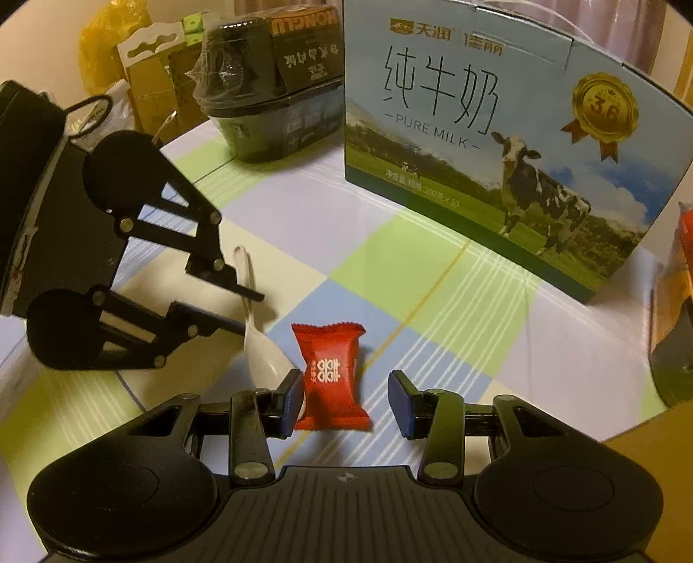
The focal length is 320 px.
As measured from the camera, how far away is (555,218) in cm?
20.5

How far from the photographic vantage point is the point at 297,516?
4.6 cm

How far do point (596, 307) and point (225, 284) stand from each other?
31.3cm

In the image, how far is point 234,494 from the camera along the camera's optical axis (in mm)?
49

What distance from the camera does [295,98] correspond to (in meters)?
0.282

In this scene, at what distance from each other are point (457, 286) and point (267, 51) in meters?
0.279

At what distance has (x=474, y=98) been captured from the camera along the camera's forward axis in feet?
0.597

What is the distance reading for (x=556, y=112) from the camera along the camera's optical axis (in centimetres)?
15.0

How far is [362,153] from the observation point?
284 mm

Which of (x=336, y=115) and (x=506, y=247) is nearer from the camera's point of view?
(x=506, y=247)

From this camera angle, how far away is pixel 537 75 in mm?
140

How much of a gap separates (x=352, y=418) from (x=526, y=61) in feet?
0.815

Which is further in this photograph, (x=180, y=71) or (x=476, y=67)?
(x=180, y=71)

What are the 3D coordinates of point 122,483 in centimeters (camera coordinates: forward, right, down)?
(4.4, -4.3, 3.5)

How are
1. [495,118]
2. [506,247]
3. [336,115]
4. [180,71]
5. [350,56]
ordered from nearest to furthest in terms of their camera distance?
[495,118] → [350,56] → [506,247] → [336,115] → [180,71]

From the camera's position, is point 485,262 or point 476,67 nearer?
point 476,67

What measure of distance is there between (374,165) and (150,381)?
10.49 inches

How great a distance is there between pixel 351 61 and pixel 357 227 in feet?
0.489

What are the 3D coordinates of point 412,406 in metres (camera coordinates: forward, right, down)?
(0.098, 0.022, 0.034)

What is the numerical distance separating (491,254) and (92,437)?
36.8 cm

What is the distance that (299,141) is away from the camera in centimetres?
34.9

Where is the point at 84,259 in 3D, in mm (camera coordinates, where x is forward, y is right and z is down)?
(120, -127, -20)

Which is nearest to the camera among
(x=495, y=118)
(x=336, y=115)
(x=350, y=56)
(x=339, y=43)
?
(x=495, y=118)
